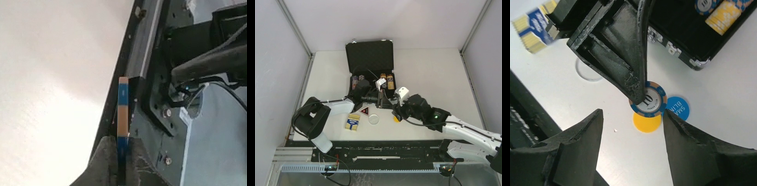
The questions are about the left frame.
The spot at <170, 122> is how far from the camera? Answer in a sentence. The distance between the lens and the spot at <170, 122> is 45.8 centimetres.
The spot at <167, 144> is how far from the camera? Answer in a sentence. The distance between the lens and the spot at <167, 144> is 45.4 centimetres.
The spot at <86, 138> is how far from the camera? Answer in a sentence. The distance between the lens and the spot at <86, 138> is 34.3 centimetres.
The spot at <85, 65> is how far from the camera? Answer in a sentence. The distance between the lens and the spot at <85, 65> is 35.7 centimetres.
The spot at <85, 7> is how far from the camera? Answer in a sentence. The distance between the lens and the spot at <85, 7> is 37.0 centimetres.
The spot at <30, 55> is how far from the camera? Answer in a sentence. The distance between the lens and the spot at <30, 55> is 29.9 centimetres.
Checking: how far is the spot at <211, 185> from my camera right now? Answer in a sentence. The distance between the lens and the spot at <211, 185> is 55.5 centimetres.
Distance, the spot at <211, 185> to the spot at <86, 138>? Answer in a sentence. The direct distance between the spot at <211, 185> and the spot at <86, 138> works out to 27.8 centimetres.
